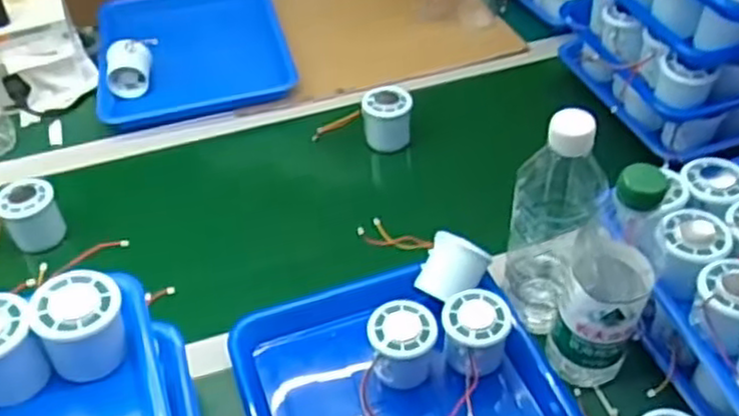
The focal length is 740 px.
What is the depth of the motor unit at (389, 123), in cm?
88.5
